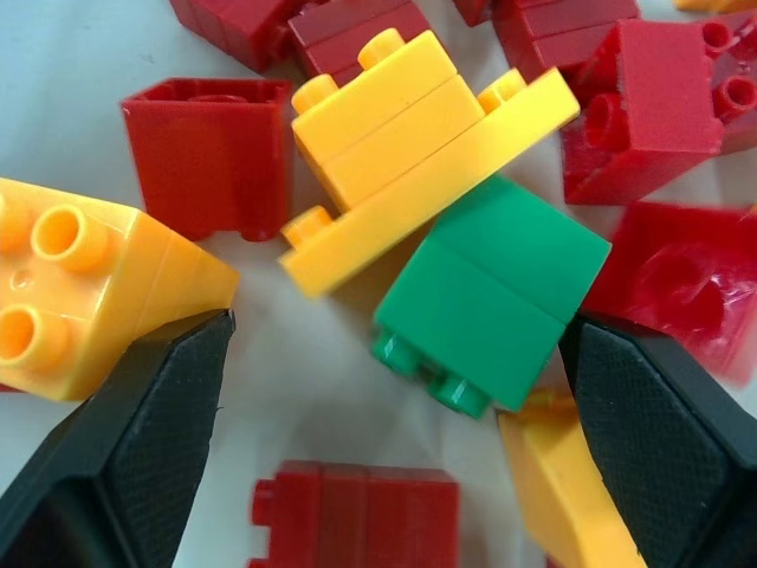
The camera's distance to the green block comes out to 0.09 m.
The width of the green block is 0.03 m.
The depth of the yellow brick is 0.09 m.
